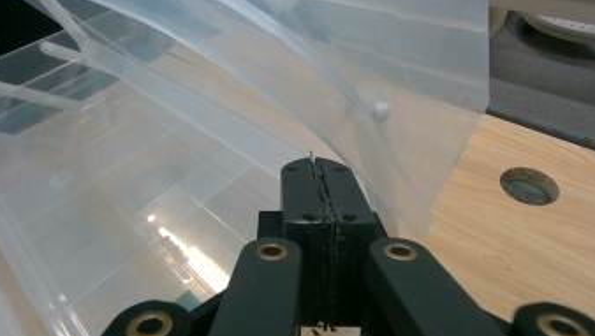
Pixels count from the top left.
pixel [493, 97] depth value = 141 cm
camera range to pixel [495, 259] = 32 cm
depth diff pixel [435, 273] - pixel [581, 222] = -27 cm
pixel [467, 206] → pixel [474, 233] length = 3 cm
